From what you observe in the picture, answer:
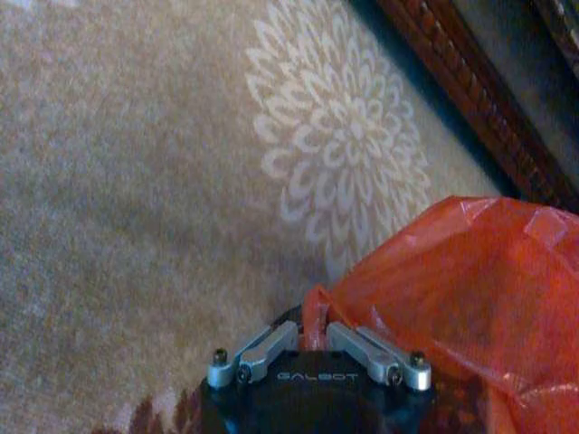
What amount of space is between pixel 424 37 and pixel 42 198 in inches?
24.12

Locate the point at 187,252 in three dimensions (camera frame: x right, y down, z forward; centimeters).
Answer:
(-11.9, 2.7, 32.9)

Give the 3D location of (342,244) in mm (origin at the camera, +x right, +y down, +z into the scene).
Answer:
(76, 29, 466)

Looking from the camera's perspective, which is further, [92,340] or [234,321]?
[234,321]

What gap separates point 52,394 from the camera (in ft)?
0.786

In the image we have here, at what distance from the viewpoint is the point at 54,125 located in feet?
0.920

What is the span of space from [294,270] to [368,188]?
0.208m

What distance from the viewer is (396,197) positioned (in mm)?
574

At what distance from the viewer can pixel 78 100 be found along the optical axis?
29.7cm

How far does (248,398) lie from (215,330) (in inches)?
8.89

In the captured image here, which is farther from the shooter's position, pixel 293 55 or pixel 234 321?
pixel 293 55

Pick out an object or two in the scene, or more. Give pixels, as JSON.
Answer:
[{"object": "garbage bag", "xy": [460, 288]}]

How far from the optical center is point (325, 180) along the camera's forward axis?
18.64 inches

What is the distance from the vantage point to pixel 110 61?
326 millimetres

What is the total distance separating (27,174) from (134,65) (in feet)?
0.464

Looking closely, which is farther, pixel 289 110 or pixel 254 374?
pixel 289 110

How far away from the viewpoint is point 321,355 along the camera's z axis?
144 millimetres

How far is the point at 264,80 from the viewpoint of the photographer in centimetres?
44.4
